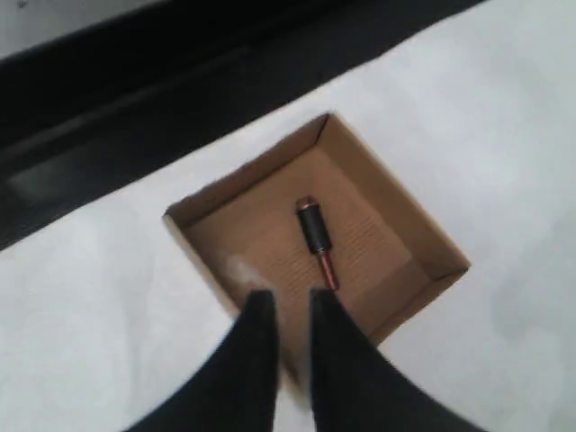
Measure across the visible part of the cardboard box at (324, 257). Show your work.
Real span: about 16.9 cm
Edge pixels: (248, 162), (387, 336)
Apparent span = sqrt((387 - 248)^2 + (336 - 162)^2) = 223 px
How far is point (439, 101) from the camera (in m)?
0.450
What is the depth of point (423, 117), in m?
0.440
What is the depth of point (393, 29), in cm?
47.9
